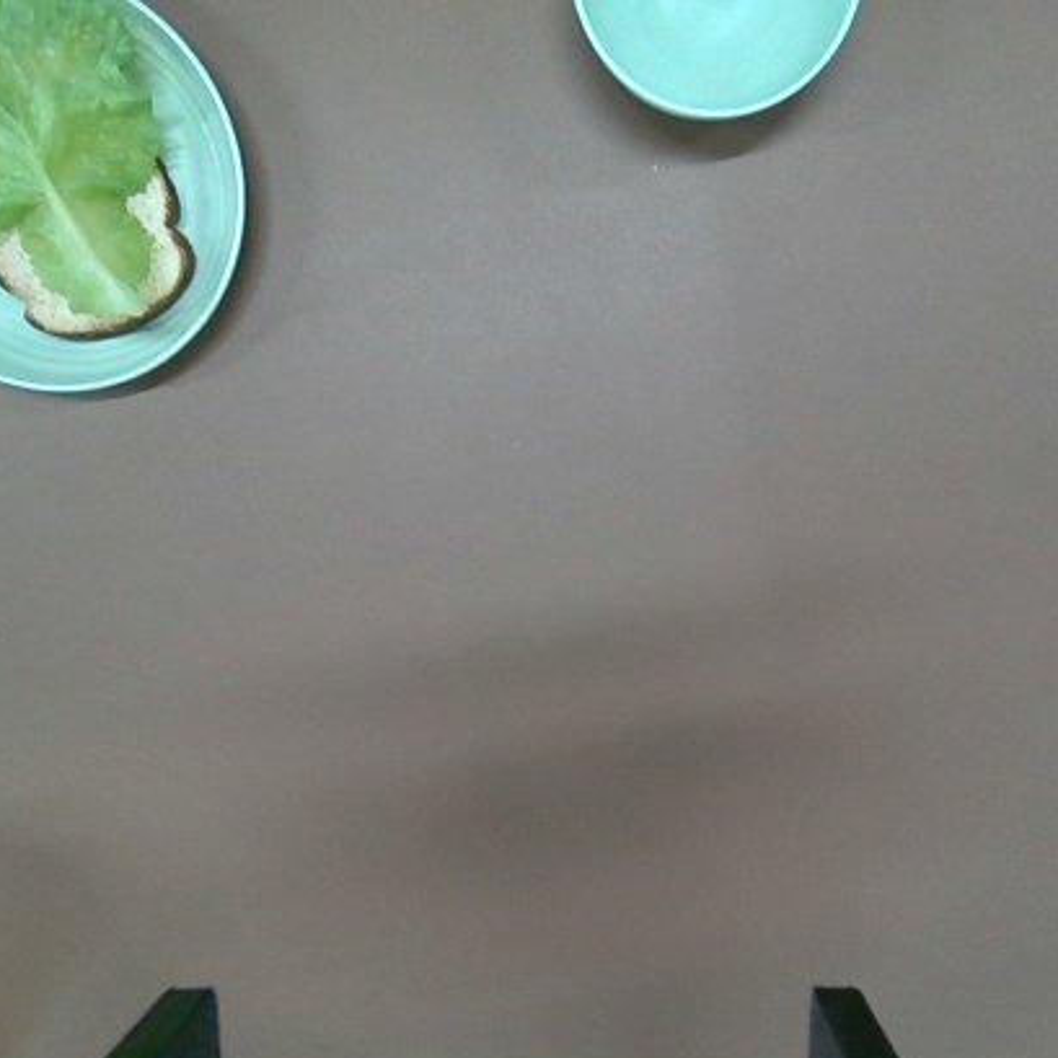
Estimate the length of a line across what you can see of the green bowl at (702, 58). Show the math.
Physical size ≈ 10.7 cm
Edges: (601, 59), (829, 59)
Size in the image = 829 - 601 = 228 px
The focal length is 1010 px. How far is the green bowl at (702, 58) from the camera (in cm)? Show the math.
Distance from the camera = focal length * physical size / size in the image = 1010 * 10.7 / 228 = 47.4 cm
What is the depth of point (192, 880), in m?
0.60
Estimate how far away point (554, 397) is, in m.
0.54
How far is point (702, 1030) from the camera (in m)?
0.62
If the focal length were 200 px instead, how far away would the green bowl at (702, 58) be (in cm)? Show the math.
Distance from the camera = focal length * physical size / size in the image = 200 * 10.7 / 228 = 9.4 cm
